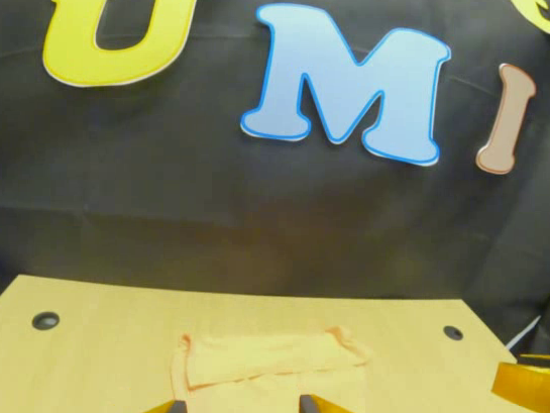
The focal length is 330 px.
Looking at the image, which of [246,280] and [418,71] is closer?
[418,71]

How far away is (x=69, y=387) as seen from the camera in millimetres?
226

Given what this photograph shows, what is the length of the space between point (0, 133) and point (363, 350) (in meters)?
0.560

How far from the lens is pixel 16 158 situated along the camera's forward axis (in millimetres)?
305

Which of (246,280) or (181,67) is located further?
(246,280)

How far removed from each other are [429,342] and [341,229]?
0.239 m

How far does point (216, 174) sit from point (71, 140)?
0.177 metres

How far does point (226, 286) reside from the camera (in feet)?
1.343

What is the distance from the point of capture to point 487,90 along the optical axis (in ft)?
0.978

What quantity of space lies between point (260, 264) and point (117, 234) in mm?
186

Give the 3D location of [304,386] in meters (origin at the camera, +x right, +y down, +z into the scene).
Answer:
(0.036, 0.214, 0.293)

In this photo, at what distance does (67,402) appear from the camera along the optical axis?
0.678 feet

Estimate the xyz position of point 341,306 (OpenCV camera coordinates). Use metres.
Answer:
(0.099, 0.161, 0.440)

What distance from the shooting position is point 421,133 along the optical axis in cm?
32.6

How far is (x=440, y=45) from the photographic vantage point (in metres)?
0.275

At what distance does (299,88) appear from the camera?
311 millimetres

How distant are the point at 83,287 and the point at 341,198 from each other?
371 mm

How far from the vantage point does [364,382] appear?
317 mm

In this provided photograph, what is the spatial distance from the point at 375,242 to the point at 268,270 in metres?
0.143

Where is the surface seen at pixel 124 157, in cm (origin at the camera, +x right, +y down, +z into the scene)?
(-16.3, -6.8, 32.8)
